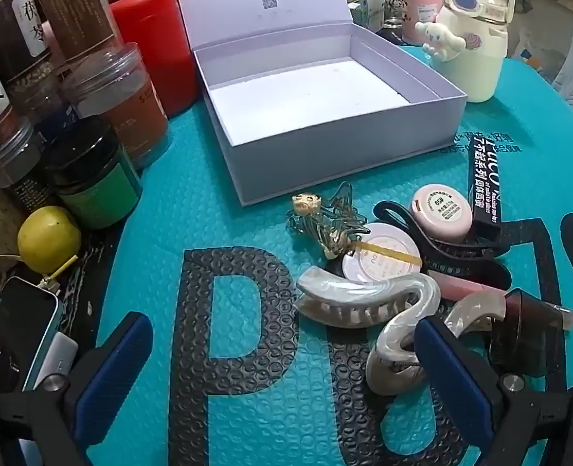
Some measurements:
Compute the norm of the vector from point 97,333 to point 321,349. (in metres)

0.155 metres.

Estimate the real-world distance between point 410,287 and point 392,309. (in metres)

0.015 metres.

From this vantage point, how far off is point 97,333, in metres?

0.187 metres.

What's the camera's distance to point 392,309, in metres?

0.160 metres.

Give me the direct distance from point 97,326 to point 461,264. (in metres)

0.253 metres.

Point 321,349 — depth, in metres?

0.175 metres.

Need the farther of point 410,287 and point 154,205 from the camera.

Point 154,205.

